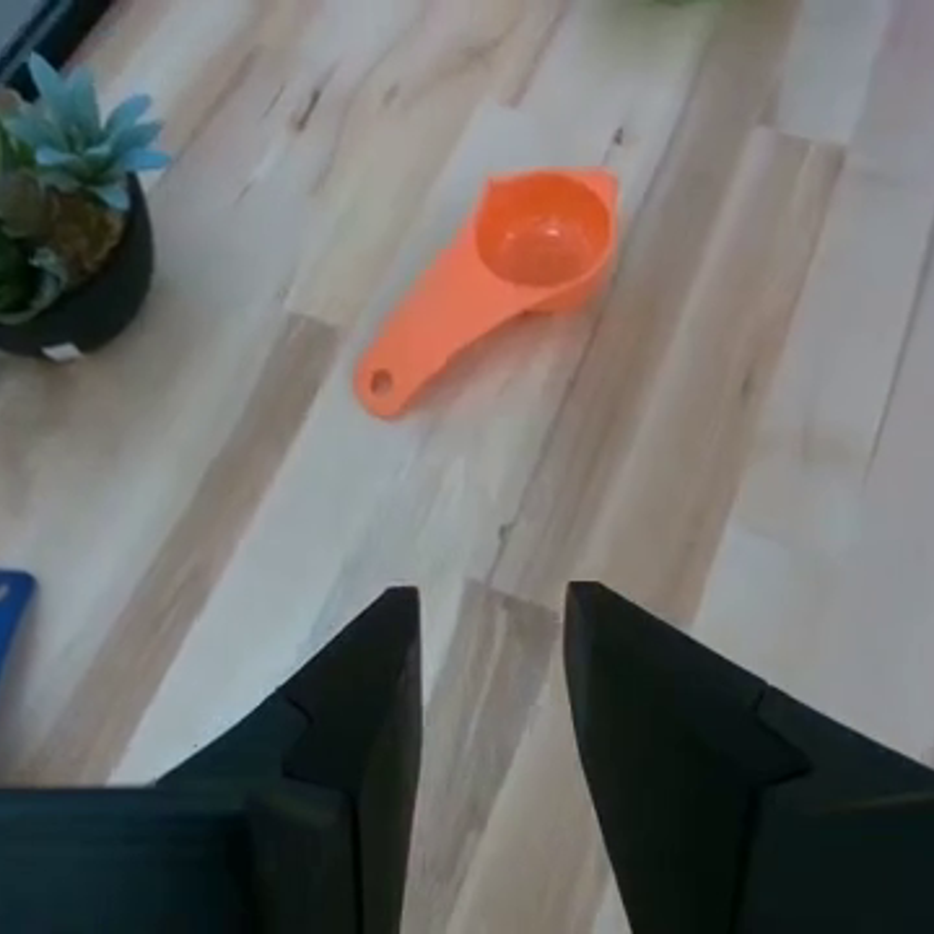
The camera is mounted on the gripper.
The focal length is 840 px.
Question: To push the spiky green potted plant at (3,247) away from the small orange plastic cup at (522,263), should I put my hand on the left or right side of the spiky green potted plant at (3,247), as seen from the camera?
Answer: right

Question: For someone standing behind the camera and facing the same way, is the spiky green potted plant at (3,247) to their right or left of the small orange plastic cup at (522,263)?
Answer: left

